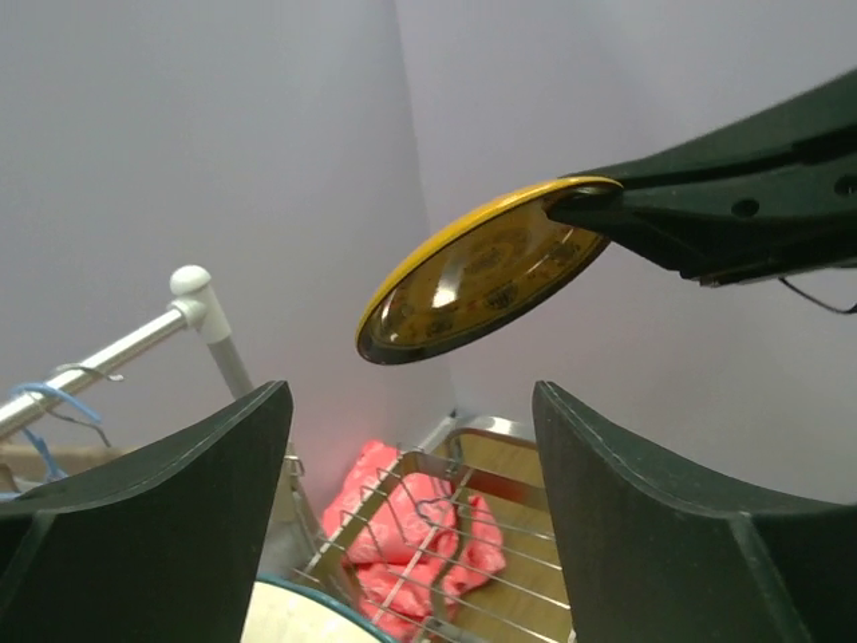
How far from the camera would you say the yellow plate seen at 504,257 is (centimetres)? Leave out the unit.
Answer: 27.4
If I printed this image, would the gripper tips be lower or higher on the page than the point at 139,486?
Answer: higher
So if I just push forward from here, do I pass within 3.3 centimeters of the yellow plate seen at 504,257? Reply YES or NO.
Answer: NO
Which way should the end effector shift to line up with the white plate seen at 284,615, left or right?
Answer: left
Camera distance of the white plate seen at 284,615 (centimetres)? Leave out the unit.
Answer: 21.4
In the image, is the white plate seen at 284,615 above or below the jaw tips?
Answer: below
